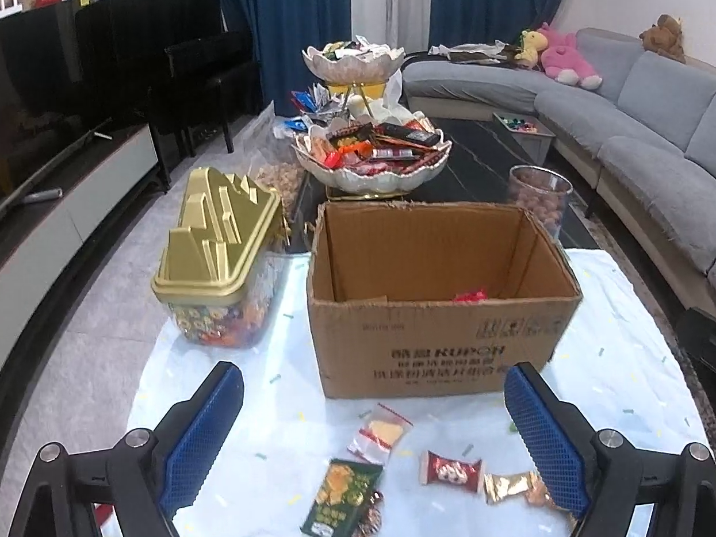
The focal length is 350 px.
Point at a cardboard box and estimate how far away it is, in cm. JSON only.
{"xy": [444, 304], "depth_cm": 26.0}
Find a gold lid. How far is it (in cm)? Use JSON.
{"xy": [220, 235], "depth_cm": 36.8}
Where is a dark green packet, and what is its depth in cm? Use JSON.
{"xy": [342, 495], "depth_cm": 26.6}
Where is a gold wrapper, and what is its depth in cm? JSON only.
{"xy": [510, 486], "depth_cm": 27.4}
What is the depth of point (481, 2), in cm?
197.8
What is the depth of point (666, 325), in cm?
89.0
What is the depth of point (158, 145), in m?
1.44
